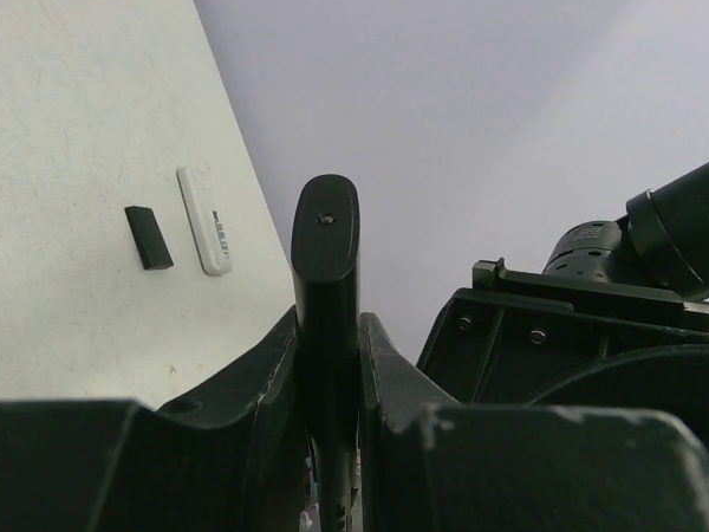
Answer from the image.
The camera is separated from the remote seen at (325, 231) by 9.6cm.
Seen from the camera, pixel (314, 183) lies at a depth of 10.8cm.
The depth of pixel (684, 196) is 22.2cm.
